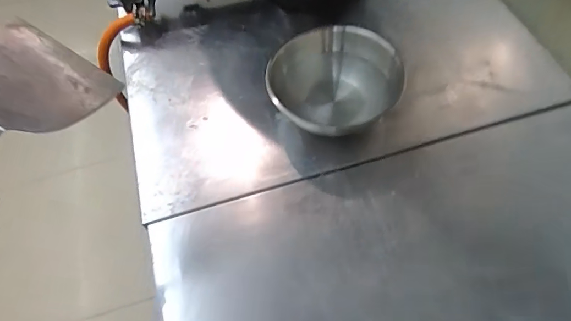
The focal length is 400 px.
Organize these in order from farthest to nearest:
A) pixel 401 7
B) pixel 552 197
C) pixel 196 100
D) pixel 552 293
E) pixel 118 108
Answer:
pixel 118 108
pixel 401 7
pixel 196 100
pixel 552 197
pixel 552 293

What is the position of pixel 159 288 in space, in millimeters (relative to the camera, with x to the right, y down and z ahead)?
(-162, 165, 514)

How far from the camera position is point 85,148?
161.9 cm

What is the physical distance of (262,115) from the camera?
62.7 cm

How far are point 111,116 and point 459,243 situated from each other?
1432 millimetres

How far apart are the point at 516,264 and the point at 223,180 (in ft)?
1.32

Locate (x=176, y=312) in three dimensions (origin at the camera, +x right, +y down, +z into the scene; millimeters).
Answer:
(-135, 189, 496)

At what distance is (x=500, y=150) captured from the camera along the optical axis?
1.924 feet

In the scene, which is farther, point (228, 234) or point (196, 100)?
point (196, 100)

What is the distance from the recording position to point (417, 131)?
0.61 metres

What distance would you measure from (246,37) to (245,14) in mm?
79

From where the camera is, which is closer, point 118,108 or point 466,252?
point 466,252

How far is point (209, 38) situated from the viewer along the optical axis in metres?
0.73

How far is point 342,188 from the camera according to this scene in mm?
560

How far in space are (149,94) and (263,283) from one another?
0.37 metres

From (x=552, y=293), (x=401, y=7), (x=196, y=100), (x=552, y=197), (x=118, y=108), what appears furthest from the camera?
(x=118, y=108)

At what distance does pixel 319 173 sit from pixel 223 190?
139 mm

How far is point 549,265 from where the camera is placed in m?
0.51

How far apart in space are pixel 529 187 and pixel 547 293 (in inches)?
5.67

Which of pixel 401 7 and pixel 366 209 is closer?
pixel 366 209

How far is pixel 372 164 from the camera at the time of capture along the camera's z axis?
1.908ft

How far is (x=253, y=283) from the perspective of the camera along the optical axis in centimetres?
51.5

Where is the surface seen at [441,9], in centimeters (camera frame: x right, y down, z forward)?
(31.4, -30.4, 80.4)
